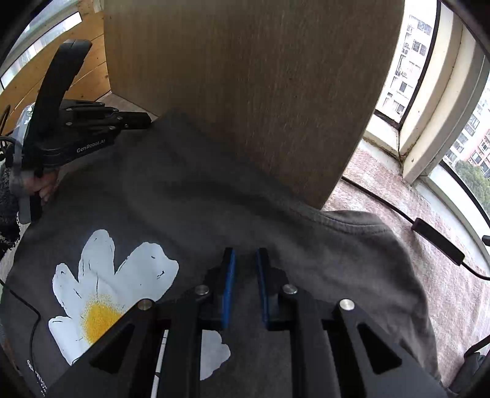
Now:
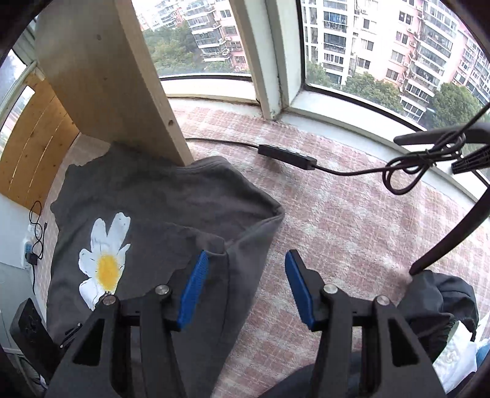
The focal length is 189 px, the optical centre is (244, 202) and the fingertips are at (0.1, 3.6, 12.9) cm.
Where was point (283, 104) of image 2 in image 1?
[423, 171]
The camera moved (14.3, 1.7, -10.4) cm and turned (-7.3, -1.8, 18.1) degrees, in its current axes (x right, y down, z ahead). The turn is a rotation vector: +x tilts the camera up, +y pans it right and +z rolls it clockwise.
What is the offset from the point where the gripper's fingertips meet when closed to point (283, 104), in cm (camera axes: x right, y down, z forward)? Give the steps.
Match in image 1: (423, 171)
Lens distortion: too large to triangulate
Depth by eye ≈ 23.6 cm
Right of the camera ≈ 5.4 cm
Down from the camera ≈ -13.8 cm
Offset = (right, down, depth) − fingertips = (5.4, -13.8, 23.6) − (0.1, 3.6, 12.9) = (5.3, -17.4, 10.7) cm
Would closing now pinch that exact spot? no
